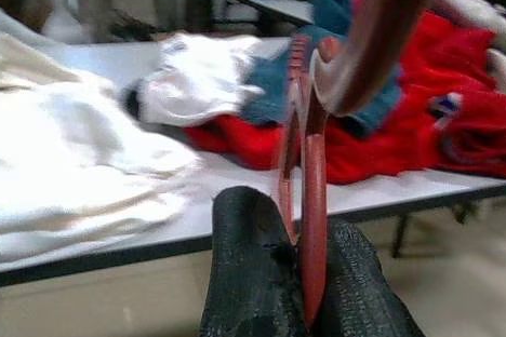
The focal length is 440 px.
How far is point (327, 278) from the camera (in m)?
0.068
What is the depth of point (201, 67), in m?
0.445
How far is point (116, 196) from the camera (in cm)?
34.2
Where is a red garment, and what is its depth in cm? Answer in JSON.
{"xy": [442, 57], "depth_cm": 54.9}
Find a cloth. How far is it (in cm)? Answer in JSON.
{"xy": [198, 86], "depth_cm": 43.1}
